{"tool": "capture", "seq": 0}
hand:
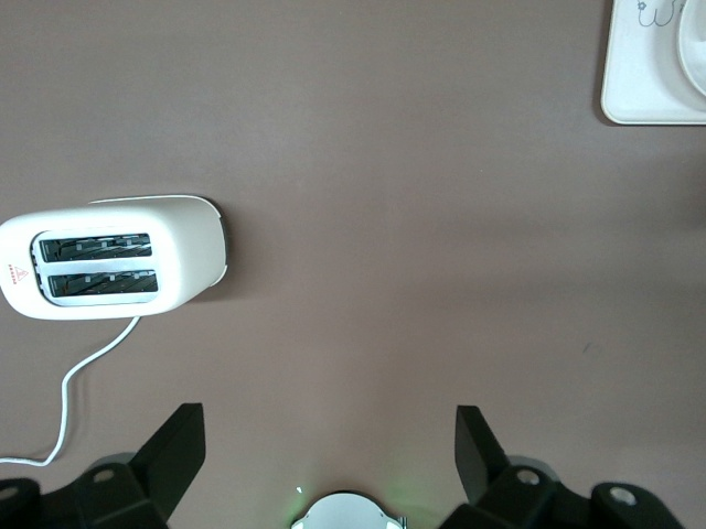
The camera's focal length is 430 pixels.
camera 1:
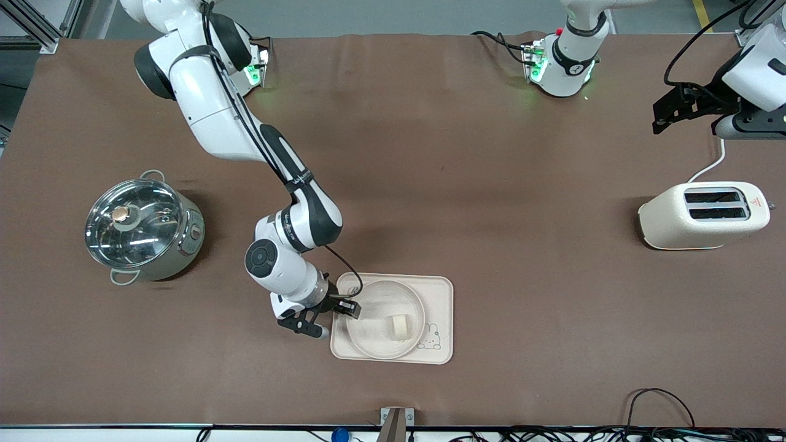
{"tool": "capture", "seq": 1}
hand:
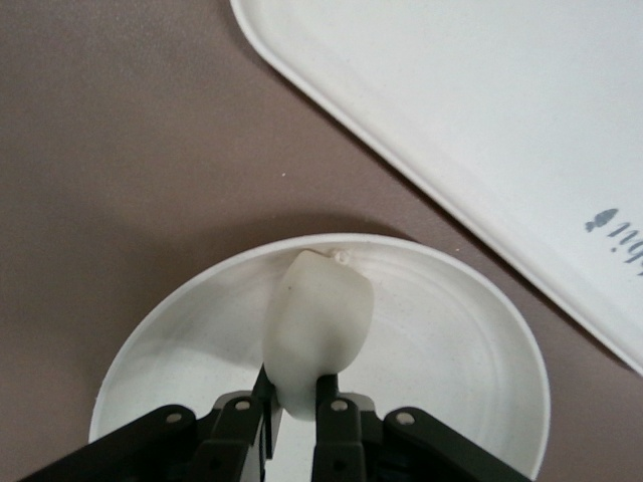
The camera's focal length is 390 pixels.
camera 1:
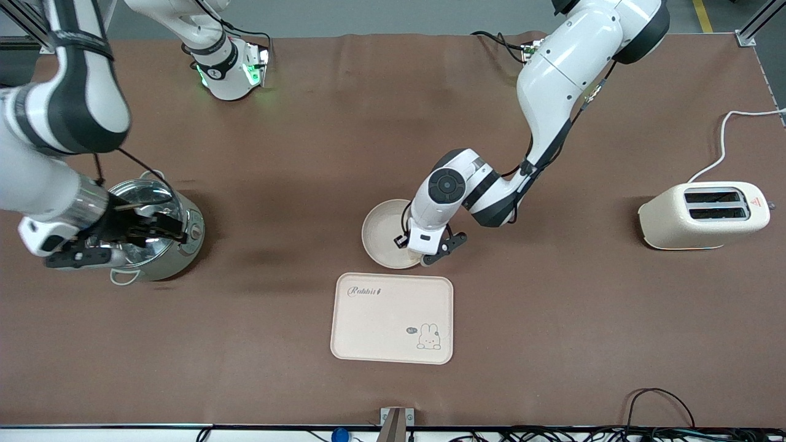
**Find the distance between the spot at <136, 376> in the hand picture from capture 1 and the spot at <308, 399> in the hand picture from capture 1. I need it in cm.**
Roughly 7.4 centimetres.

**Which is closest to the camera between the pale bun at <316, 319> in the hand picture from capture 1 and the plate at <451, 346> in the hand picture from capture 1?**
The pale bun.

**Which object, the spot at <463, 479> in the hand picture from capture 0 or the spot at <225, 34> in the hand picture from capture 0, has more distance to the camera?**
The spot at <225, 34> in the hand picture from capture 0.

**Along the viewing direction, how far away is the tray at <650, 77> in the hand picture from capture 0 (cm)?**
Roughly 55.9 centimetres.

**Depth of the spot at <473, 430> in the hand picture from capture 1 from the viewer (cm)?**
Roughly 19.0 centimetres.

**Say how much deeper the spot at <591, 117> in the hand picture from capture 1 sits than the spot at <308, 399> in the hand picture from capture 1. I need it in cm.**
Roughly 2.4 centimetres.

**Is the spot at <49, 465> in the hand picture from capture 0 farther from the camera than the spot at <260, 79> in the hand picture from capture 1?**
Yes.

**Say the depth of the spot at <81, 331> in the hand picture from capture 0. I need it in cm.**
Roughly 66.0 centimetres.

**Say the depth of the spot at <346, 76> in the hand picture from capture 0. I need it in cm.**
Roughly 56.9 centimetres.

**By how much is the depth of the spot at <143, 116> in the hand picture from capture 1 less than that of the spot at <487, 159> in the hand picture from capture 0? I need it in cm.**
44.5 centimetres.

